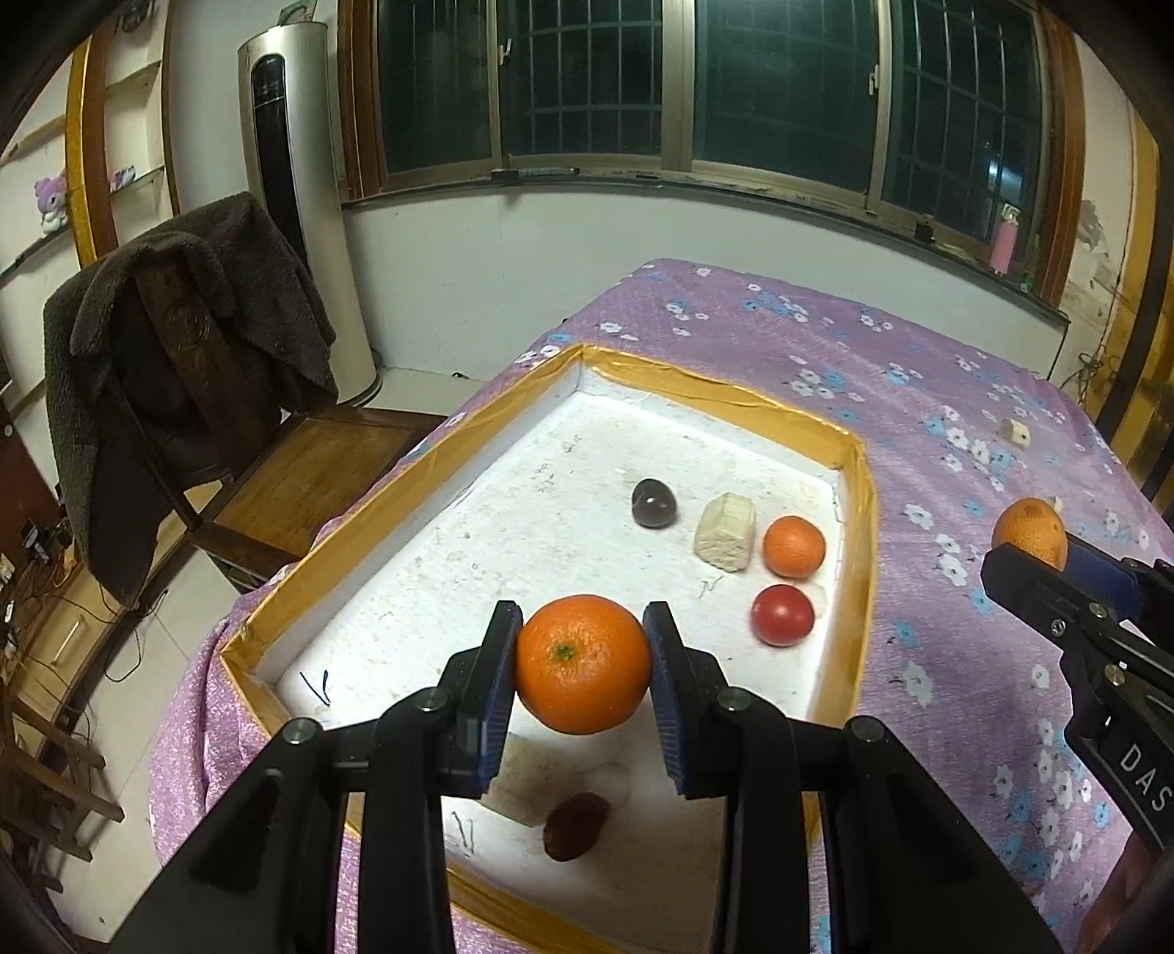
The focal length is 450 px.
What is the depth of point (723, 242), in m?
1.09
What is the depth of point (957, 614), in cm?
19.2
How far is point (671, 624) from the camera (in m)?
0.10
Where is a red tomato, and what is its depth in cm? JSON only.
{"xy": [782, 615], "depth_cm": 17.8}
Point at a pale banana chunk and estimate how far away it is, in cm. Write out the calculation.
Location: (725, 533)
Edge pixels: (716, 567), (740, 495)
Apparent span = sqrt((740 - 716)^2 + (567 - 495)^2) = 76 px
Physical span: about 3.8 cm
Depth = focal length * physical span / apparent span = 450 * 3.8 / 76 = 22.5 cm
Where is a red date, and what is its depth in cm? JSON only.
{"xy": [577, 826], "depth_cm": 12.6}
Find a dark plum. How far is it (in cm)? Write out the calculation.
Location: (654, 503)
Edge pixels: (654, 479), (654, 529)
Apparent span = 529 - 479 = 50 px
Physical span: about 2.6 cm
Depth = focal length * physical span / apparent span = 450 * 2.6 / 50 = 23.4 cm
